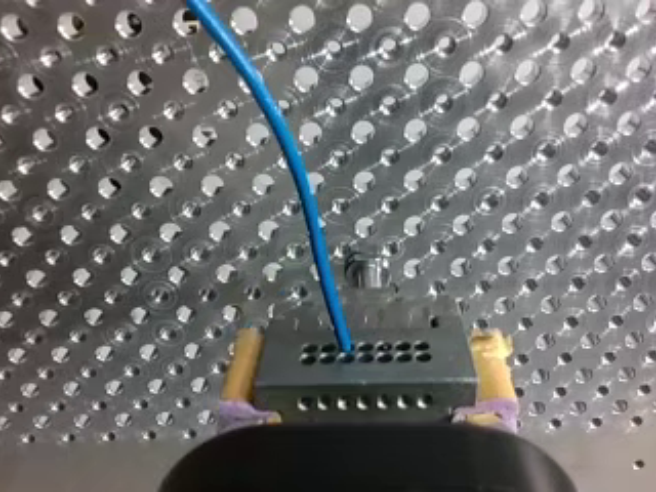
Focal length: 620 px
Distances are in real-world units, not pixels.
[INFO] line length point column 536, row 83 to point column 259, row 212: 0.116 m
[INFO] point column 589, row 193 z-depth: 0.243 m
[INFO] point column 218, row 134 camera range: 0.237 m
